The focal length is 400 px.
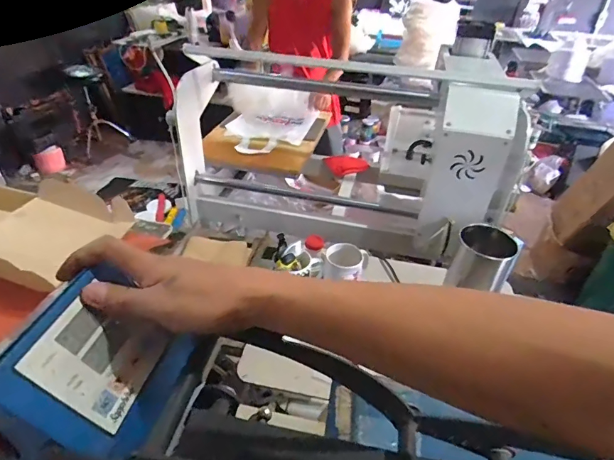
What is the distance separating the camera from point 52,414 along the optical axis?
25.9cm

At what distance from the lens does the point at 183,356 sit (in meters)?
0.336

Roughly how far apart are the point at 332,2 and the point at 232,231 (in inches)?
42.64

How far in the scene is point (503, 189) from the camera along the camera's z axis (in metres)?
1.060

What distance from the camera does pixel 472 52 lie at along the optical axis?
48.21 inches

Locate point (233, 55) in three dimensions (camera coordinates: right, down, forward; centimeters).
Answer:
(-22.1, -52.7, 119.0)

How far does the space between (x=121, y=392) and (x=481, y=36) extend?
1328mm

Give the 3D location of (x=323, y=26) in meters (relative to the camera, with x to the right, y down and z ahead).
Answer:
(0.072, -0.883, 1.716)

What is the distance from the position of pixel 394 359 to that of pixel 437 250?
0.964 m

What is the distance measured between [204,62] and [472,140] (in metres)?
0.787

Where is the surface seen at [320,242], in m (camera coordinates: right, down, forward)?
(0.031, 0.030, 0.941)

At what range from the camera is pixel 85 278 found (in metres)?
0.306

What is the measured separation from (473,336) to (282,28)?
6.042 feet

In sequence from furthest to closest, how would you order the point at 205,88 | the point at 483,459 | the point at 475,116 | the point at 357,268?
the point at 205,88, the point at 475,116, the point at 357,268, the point at 483,459

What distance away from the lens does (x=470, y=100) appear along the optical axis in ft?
3.158

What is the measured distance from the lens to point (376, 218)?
48.78 inches

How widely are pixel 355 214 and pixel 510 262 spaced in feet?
1.924

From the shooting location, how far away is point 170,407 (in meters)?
0.313

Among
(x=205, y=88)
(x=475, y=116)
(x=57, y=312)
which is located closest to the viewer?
(x=57, y=312)

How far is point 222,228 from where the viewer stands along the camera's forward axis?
1.257 m

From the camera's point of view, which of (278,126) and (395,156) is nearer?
(395,156)

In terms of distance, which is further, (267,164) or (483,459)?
(267,164)

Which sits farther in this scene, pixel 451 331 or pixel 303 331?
pixel 303 331
